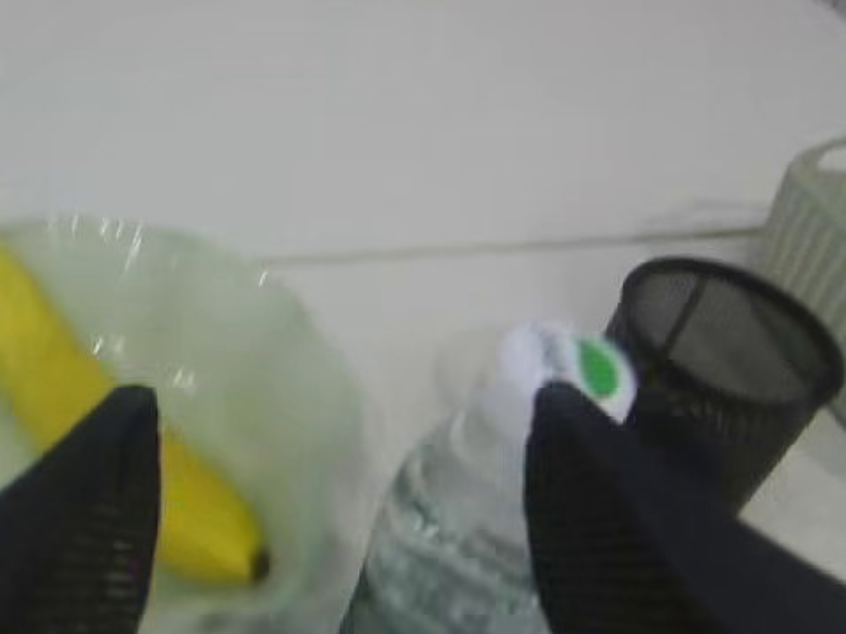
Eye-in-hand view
gripper tip distance to the pen holder located at (724, 355): 30 cm
the banana located at (52, 362) offset left or right of the fingertips: 12 cm to the left
TCP approach offset of the banana located at (52, 362): 21 cm
